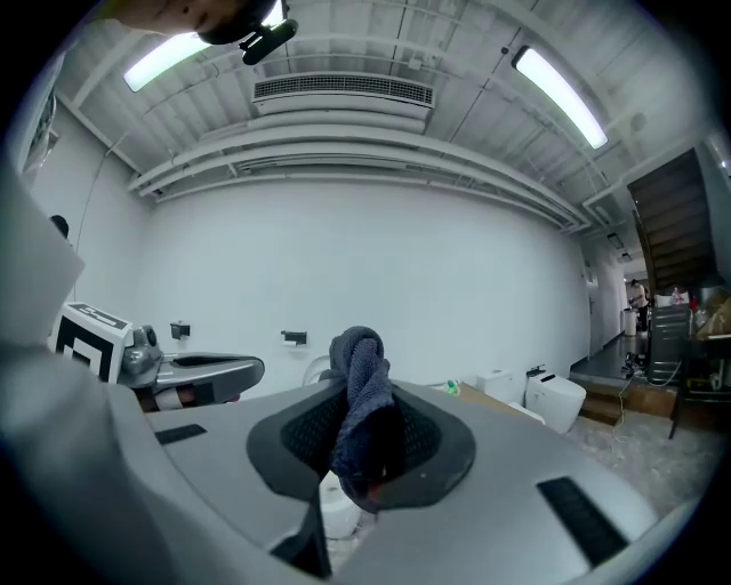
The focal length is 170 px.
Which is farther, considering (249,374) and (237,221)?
(237,221)

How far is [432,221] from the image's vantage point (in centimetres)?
149.0

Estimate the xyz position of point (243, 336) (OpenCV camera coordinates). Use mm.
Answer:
(-955, 329, 1165)

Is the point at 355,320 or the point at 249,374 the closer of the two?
the point at 249,374

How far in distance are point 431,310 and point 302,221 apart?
1.307 meters

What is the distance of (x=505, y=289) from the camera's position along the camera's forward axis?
4.898 ft

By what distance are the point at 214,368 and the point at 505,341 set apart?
2036mm

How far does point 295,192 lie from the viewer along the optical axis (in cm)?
137.5

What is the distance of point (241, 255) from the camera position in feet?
4.096

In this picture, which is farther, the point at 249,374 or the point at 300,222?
the point at 300,222

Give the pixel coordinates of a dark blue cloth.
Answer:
(363, 394)

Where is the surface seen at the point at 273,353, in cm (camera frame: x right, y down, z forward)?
(-70.1, 44.7, 117.6)

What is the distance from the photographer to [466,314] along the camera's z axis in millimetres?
1398

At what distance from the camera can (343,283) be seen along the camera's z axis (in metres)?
1.311

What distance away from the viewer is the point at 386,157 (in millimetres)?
1196

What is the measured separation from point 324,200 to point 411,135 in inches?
34.90

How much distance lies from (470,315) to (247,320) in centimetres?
186.1

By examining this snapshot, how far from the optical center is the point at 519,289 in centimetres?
152.0
